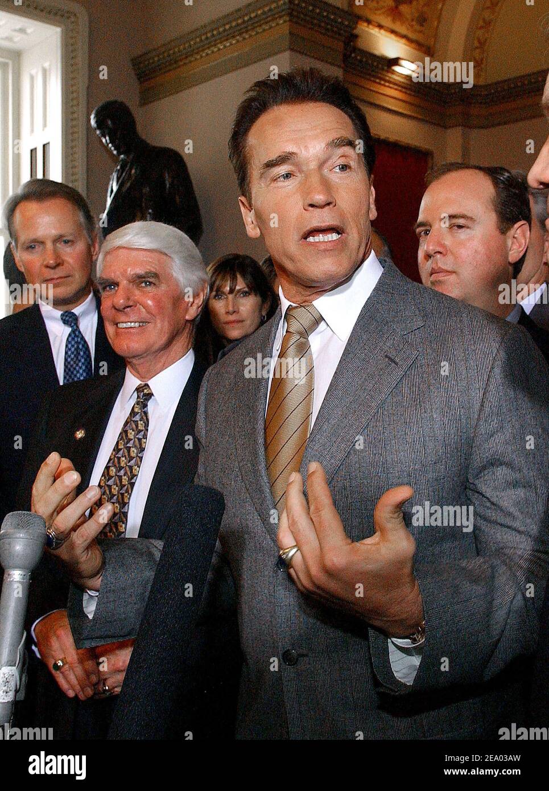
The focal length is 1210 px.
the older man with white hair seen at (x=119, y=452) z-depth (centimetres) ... 195
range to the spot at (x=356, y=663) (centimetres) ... 149
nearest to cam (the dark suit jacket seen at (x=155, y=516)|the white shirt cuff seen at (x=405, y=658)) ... white shirt cuff
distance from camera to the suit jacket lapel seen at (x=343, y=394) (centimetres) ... 151
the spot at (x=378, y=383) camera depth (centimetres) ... 151
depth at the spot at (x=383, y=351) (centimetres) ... 153
